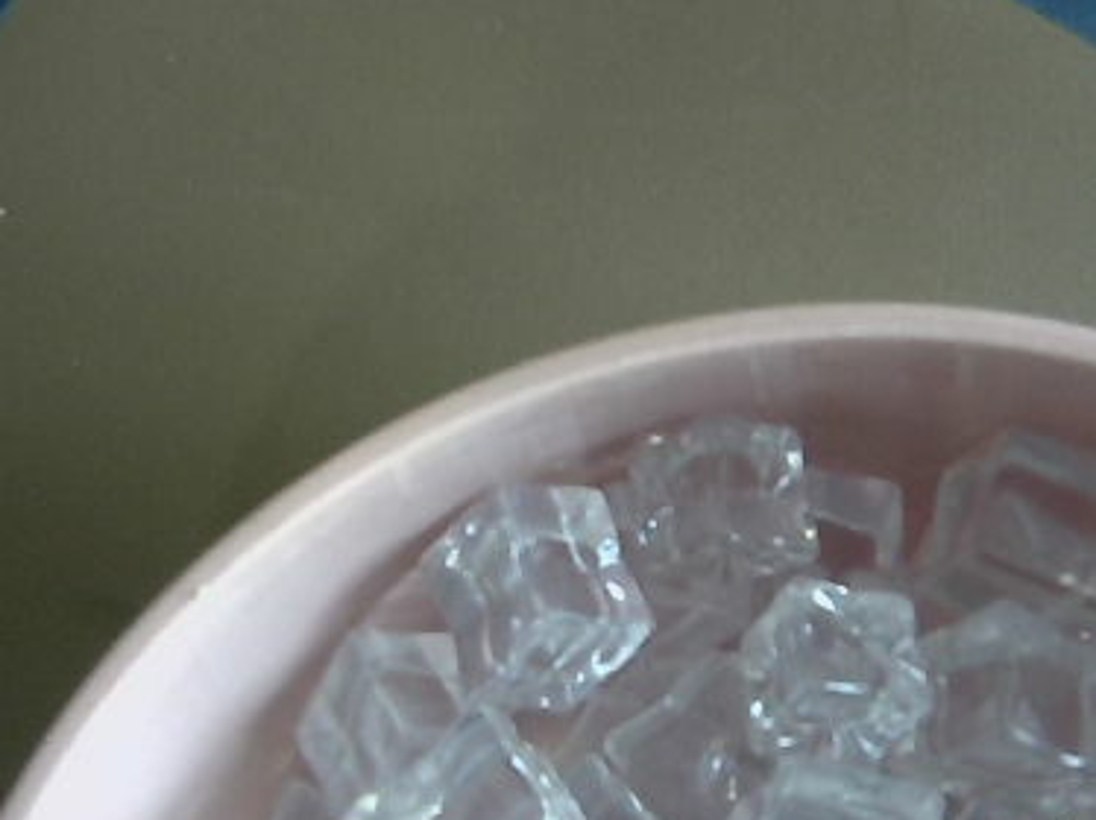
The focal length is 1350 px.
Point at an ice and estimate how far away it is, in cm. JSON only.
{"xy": [534, 584], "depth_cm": 18.0}
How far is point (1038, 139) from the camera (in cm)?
23.4
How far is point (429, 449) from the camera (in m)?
0.139
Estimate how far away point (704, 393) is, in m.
0.158
